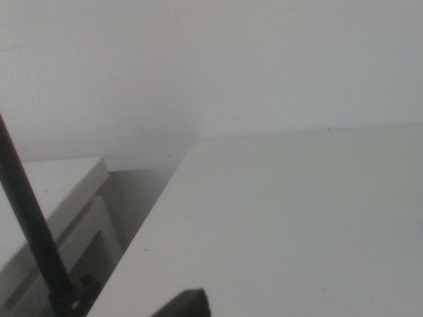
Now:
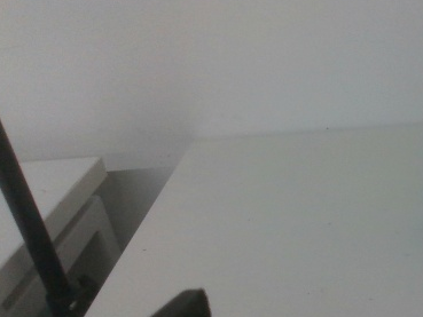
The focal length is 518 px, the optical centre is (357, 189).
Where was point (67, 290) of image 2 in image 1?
[69, 289]
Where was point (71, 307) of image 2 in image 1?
[74, 306]
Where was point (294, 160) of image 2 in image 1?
[295, 160]
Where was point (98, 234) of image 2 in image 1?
[99, 234]
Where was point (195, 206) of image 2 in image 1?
[196, 206]
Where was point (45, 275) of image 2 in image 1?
[47, 275]
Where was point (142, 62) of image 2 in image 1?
[144, 62]
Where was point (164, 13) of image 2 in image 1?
[166, 13]
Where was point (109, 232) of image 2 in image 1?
[111, 233]
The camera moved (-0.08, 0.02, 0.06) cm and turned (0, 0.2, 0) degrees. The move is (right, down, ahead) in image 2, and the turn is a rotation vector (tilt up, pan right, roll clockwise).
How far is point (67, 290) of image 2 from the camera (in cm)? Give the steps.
Same point in image 1: (69, 289)
Lens distortion: small
Without the rotation = (69, 289) rotated by (0, -0.2, 0) degrees = (67, 289)
Shift in y = 289 - 290 = -1 px, too small to triangulate
Depth by eye: about 42.6 cm
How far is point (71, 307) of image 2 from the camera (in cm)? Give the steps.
Same point in image 1: (74, 306)
Lens distortion: small
Without the rotation = (74, 306) rotated by (0, -0.2, 0) degrees = (72, 306)
Shift in x = 72 - 71 = 1 px, too small to triangulate
Depth by eye: about 42.9 cm
